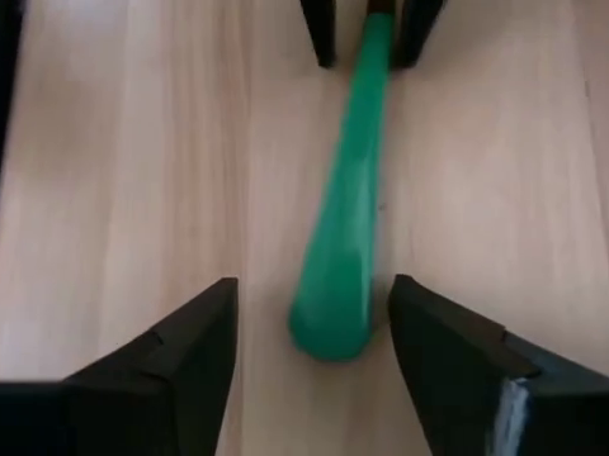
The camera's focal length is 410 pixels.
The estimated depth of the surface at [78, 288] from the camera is 13.0 cm.
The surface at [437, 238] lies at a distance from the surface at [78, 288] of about 11.1 cm.
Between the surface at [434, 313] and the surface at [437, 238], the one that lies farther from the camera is the surface at [437, 238].
